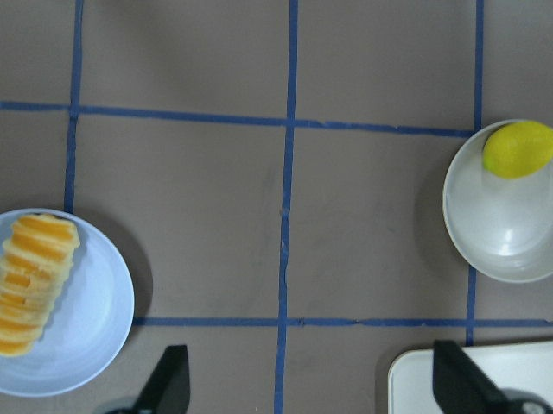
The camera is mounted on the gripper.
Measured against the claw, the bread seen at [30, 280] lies left.
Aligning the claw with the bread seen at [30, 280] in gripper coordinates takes 26.5 centimeters to the left and 4.5 centimeters down.
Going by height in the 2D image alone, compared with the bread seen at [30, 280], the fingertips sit lower.
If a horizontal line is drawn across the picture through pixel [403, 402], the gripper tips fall above it.
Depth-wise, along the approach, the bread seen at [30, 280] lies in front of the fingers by 24.3 centimeters.
